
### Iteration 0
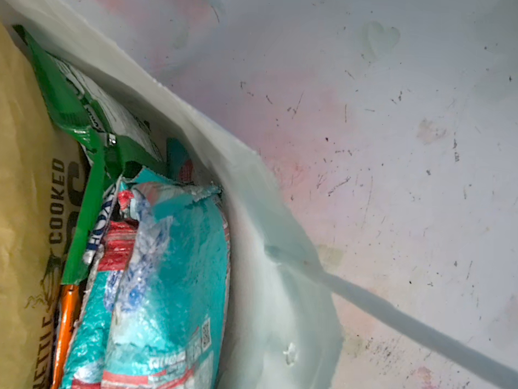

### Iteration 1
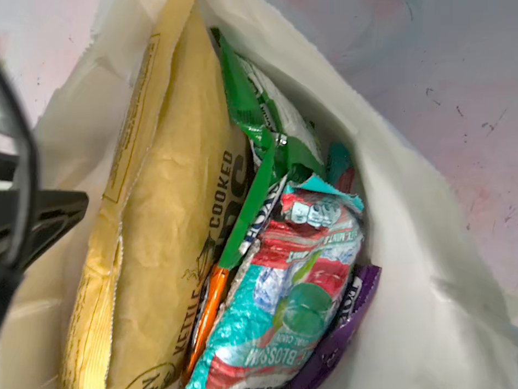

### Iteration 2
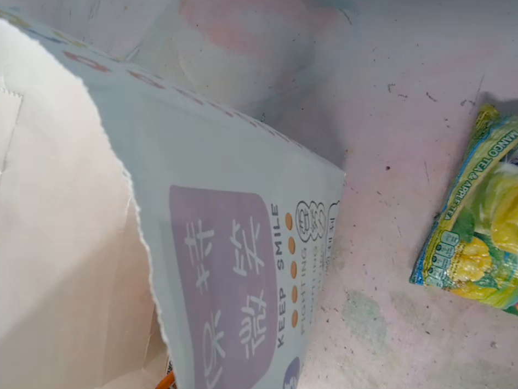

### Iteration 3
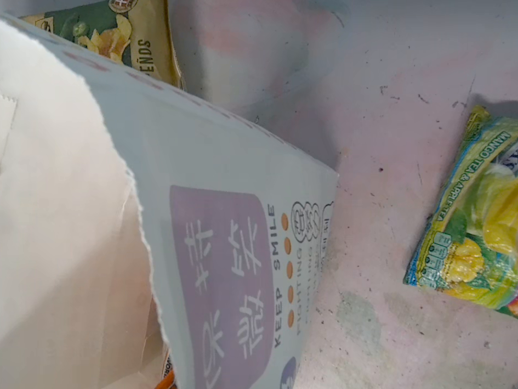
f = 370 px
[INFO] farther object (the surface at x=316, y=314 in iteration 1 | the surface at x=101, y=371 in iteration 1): surface at x=316, y=314 in iteration 1
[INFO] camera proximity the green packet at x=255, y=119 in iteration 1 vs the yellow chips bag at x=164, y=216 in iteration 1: yellow chips bag
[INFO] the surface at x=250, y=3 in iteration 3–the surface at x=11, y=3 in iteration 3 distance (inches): 14.0
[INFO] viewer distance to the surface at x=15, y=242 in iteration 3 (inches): 7.0
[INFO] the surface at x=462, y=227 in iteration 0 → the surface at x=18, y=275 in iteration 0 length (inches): 16.5
